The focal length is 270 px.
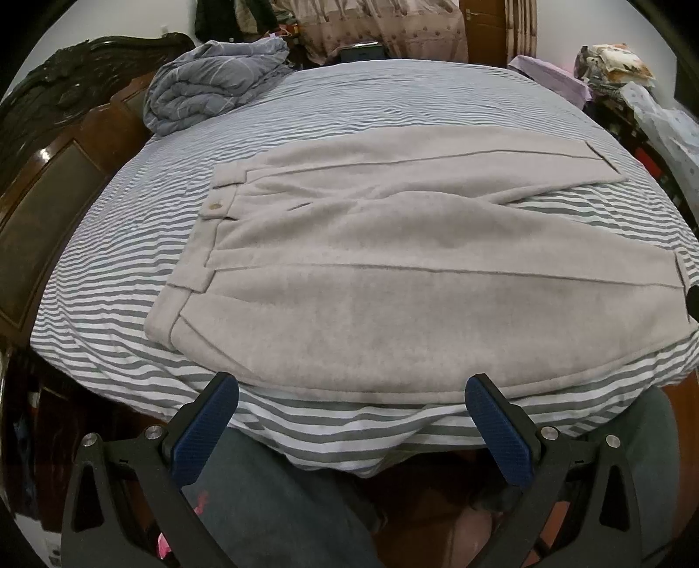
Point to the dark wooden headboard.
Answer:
(53, 144)

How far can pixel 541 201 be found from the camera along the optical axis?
0.919 ft

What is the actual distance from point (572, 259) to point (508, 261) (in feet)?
0.311

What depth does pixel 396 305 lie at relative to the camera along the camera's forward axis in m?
0.233

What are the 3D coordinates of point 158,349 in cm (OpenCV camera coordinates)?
(-22.0, 6.2, 25.3)

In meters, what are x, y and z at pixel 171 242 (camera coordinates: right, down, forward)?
(-0.267, -0.081, 0.339)

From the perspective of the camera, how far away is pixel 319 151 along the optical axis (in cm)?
38.8

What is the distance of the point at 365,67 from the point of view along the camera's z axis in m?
0.862

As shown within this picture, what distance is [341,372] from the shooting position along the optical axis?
0.212 meters

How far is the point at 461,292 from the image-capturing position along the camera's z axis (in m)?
0.230

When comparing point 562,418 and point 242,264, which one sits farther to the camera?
point 242,264

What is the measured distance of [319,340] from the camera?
0.745 feet

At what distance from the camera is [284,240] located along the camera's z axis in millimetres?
294

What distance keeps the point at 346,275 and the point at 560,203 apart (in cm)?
31.9

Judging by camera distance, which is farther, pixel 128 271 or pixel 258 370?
pixel 128 271

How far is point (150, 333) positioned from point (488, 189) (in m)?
0.451

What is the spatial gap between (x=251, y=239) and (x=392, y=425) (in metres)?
0.246

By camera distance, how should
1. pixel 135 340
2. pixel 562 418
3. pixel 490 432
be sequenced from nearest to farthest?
1. pixel 490 432
2. pixel 562 418
3. pixel 135 340

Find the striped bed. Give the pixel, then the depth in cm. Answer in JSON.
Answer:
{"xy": [350, 105], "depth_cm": 54.0}
